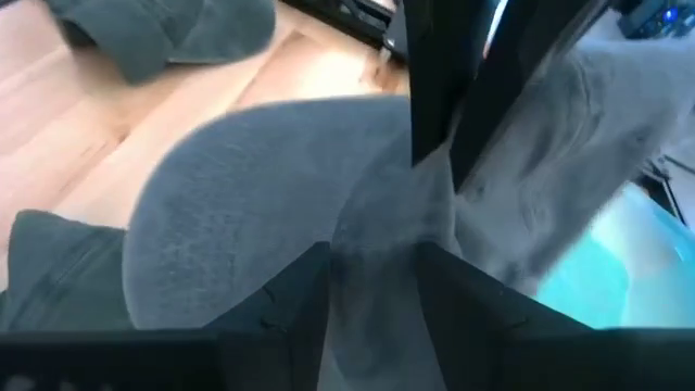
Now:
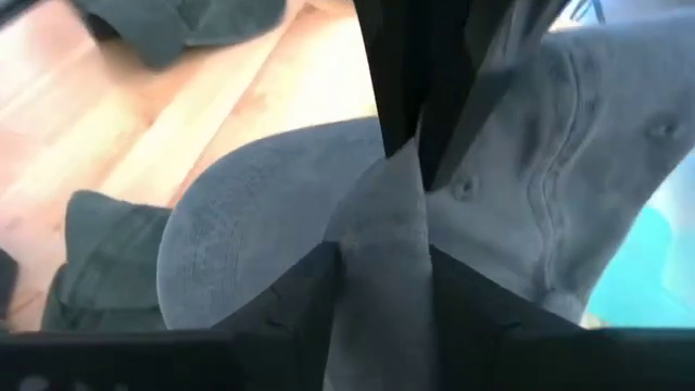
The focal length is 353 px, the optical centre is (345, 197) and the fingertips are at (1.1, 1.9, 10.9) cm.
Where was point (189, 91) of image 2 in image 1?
[167, 108]
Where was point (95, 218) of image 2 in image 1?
[46, 242]
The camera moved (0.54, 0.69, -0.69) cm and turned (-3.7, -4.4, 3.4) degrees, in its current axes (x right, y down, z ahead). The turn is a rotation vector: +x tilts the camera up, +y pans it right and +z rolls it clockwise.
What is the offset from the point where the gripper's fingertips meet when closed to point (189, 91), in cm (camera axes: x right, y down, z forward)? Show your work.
Match in image 1: (167, 108)
Lens distortion: small
Corrected for the turn = (167, 108) rotated by (3.7, 4.4, -3.4) degrees = (192, 97)
Parallax in y = 97 − 91 = 6 px, too small to triangulate
Depth ≈ 29.6 cm
Right of the camera = (x − centre x) × depth ÷ focal length = (189 − 345) × 29.6 ÷ 353 = -13.1 cm
Down from the camera = (y − centre y) × depth ÷ focal length = (91 − 197) × 29.6 ÷ 353 = -8.9 cm
Offset = (right, down, depth) − fingertips = (-13.1, -8.9, 29.6) − (1.1, 1.9, 10.9) = (-14.2, -10.8, 18.7) cm
If I closed now, would that point be between the fingertips? no
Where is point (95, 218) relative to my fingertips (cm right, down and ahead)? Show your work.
Match in image 1: (46, 242)
Lens distortion: small
Corrected for the turn = (46, 242) rotated by (3.7, 4.4, -3.4) degrees = (94, 233)
Parallax in y = 233 − 218 = 15 px
Pixels from centre = 233 − 197 = 36 px
Depth = (focal length × move down − pixels from centre × move ahead) ÷ parallax = (353 × 0.69 − 36 × (-0.69)) ÷ 15 = (243.57 − (-24.84)) ÷ 15 = 268.41 ÷ 15 = 17.9 cm
Right of the camera ≈ -12.9 cm
Down from the camera ≈ 1.1 cm
Offset = (right, down, depth) − fingertips = (-12.9, 1.1, 17.9) − (1.1, 1.9, 10.9) = (-14.0, -0.8, 7.0) cm
If I closed now, would that point be between the fingertips? no
